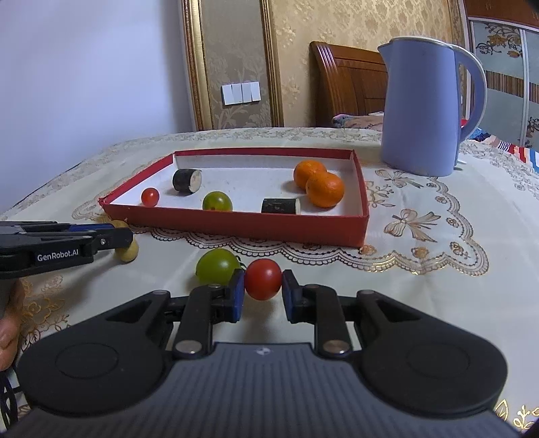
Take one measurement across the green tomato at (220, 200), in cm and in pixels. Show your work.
True span ≈ 3.0 cm
Endpoints: (203, 200), (231, 201)
Span in the image = √((231 − 203)² + (201 − 200)²) = 28 px
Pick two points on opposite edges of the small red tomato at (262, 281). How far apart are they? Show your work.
True span ≈ 2.4 cm
Endpoints: (262, 258), (262, 300)
Span in the image = 300 − 258 = 42 px
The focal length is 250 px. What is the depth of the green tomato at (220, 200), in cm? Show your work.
Depth = focal length × true span ÷ span in the image = 250 × 3.0 ÷ 28 = 26.8 cm
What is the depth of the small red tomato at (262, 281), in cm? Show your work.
Depth = focal length × true span ÷ span in the image = 250 × 2.4 ÷ 42 = 14.3 cm
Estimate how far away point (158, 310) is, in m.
0.076
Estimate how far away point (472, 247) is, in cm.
18.8
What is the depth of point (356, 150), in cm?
45.8
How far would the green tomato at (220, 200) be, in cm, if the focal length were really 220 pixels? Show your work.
Depth = focal length × true span ÷ span in the image = 220 × 3.0 ÷ 28 = 23.6 cm
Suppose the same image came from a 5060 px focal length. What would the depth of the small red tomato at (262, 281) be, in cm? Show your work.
Depth = focal length × true span ÷ span in the image = 5060 × 2.4 ÷ 42 = 289.1 cm
